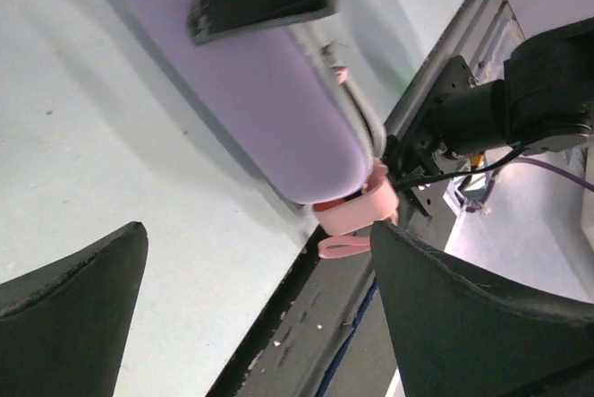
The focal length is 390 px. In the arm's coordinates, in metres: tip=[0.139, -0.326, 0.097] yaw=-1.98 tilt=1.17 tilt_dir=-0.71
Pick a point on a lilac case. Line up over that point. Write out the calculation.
Lilac case: at (252, 74)
Going straight down, the gripper lands at: (166, 242)
Gap right in the picture ~ 0.022 m
Gap up in the picture ~ 0.087 m
Picture right, in the arm's axes = (cos(yaw), sin(yaw)) = (cos(-1.98), sin(-1.98)) = (-0.398, -0.917)
Picture up, in the arm's axes = (-sin(yaw), cos(yaw)) = (0.917, -0.398)
Move = gap right * picture right + gap up * picture up = 0.022 * (-0.398, -0.917) + 0.087 * (0.917, -0.398) = (0.071, -0.055) m
New position = tip + move = (0.139, -0.326) + (0.071, -0.055) = (0.210, -0.381) m
Distance to move = sqrt(0.071**2 + (-0.055)**2) = 0.090 m
Lined up to begin with (within 0.02 m)? 0.090 >= 0.02, so no
